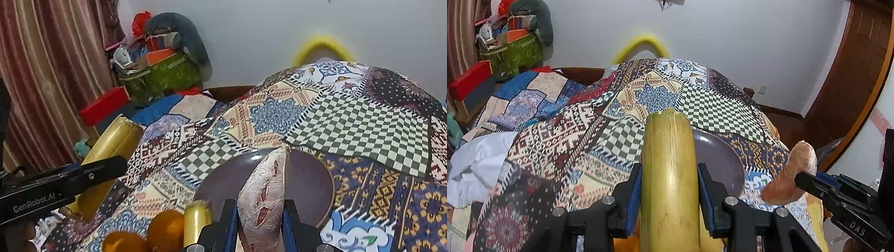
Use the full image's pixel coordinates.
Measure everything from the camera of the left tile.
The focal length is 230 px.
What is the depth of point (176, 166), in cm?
37.8
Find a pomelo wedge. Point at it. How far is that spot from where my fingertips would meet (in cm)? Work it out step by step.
Where the fingertips would meet: pixel (258, 215), depth ≈ 12.9 cm
Pomelo wedge: pixel (265, 203), depth ≈ 10.6 cm
Forward = object depth - fingertip depth = 10.6 - 12.9 = -2.3 cm
Right of the fingertips ≈ 0.3 cm
Down from the fingertips ≈ -1.2 cm
Distance = √(forward² + right² + down²) = √((-2.3)² + 0.3² + (-1.2)²) = 2.6 cm
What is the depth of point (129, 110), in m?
1.085
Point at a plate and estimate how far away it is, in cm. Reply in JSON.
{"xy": [307, 188], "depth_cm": 29.9}
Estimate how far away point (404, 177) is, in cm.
26.9
